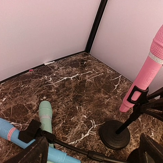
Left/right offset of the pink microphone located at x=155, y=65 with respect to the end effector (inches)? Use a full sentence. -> The side-to-side move that centers the gripper on the pink microphone located at x=155, y=65 is 4.7 in right.
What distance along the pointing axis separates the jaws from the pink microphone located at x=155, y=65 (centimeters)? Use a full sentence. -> Along where the gripper points, the separation between its tips and the pink microphone located at x=155, y=65 is 13.4 cm.
